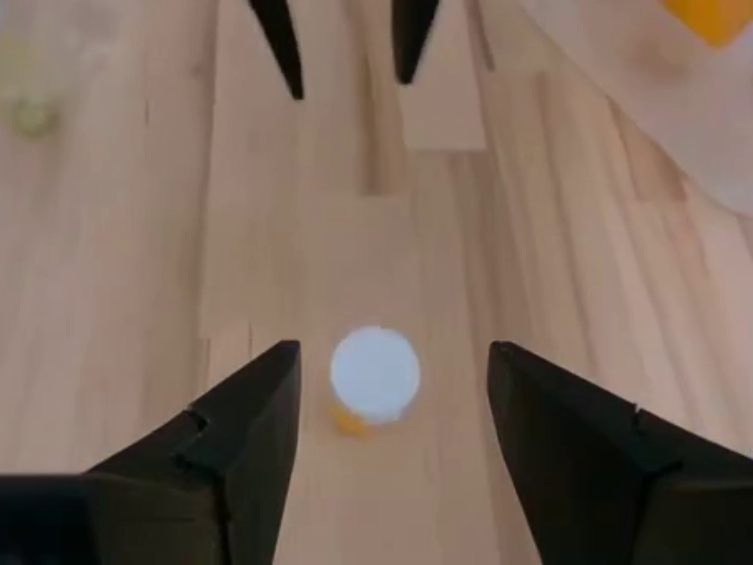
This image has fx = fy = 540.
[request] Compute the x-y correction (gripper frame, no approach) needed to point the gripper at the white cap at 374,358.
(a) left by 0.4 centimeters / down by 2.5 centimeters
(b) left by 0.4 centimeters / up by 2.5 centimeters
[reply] a
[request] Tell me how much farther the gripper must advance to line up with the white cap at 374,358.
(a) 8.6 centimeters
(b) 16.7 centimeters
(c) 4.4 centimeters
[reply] c
